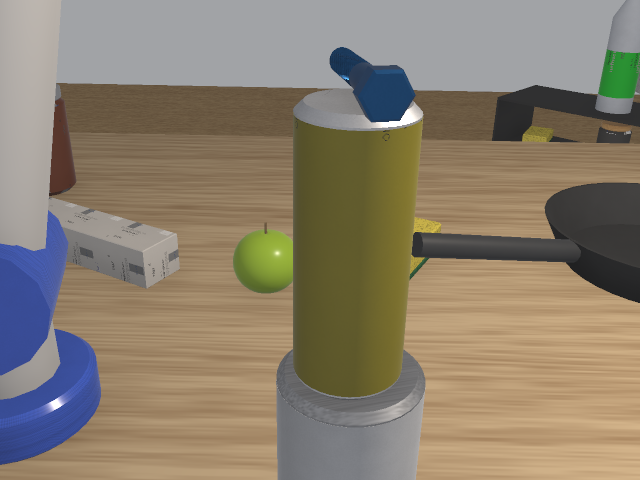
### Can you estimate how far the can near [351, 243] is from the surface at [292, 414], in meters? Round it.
0.09 meters.

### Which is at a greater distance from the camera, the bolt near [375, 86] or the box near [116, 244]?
The box.

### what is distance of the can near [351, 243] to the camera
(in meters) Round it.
0.27 meters.

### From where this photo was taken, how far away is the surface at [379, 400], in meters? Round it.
0.31 meters.

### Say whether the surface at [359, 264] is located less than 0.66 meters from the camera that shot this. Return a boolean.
True

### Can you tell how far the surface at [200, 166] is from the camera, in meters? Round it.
0.93 meters.

